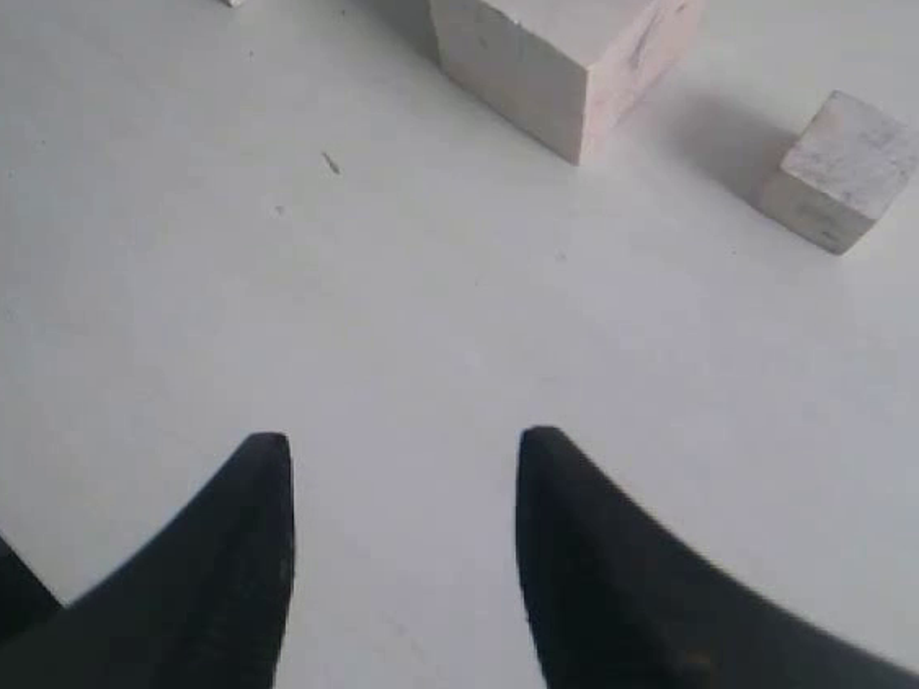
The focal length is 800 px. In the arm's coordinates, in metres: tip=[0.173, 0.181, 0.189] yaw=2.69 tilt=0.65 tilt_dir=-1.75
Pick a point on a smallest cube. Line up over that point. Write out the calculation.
Smallest cube: at (851, 162)
Where the gripper would land: (489, 487)
Offset right in the image ≈ 0.134 m
Offset up in the image ≈ 0.116 m
Image right, in the arm's axes = (cos(yaw), sin(yaw)) = (cos(2.69), sin(2.69)) = (-0.900, 0.436)
Image up, in the arm's axes = (-sin(yaw), cos(yaw)) = (-0.436, -0.900)
Move = offset right × image right + offset up × image up = 0.134 × (-0.900, 0.436) + 0.116 × (-0.436, -0.900) = (-0.171, -0.046) m
Goal = tip + move = (0.173, 0.181) + (-0.171, -0.046) = (0.002, 0.135) m
Length of the move = √((-0.171)² + (-0.046)²) = 0.177 m
Already lined up (within 0.02 m)? 0.177 ≥ 0.02, so no
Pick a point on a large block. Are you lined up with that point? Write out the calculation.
Large block: at (565, 7)
Where the gripper would land: (489, 487)
Offset right in the image ≈ 0.034 m
Offset up in the image ≈ 0.168 m
Image right, in the arm's axes = (cos(yaw), sin(yaw)) = (cos(2.69), sin(2.69)) = (-0.900, 0.436)
Image up, in the arm's axes = (-sin(yaw), cos(yaw)) = (-0.436, -0.900)
Move = offset right × image right + offset up × image up = 0.034 × (-0.900, 0.436) + 0.168 × (-0.436, -0.900) = (-0.104, -0.136) m
Goal = tip + move = (0.173, 0.181) + (-0.104, -0.136) = (0.069, 0.045) m
Length of the move = √((-0.104)² + (-0.136)²) = 0.171 m
Lined up (within 0.02 m)? 0.171 ≥ 0.02, so no
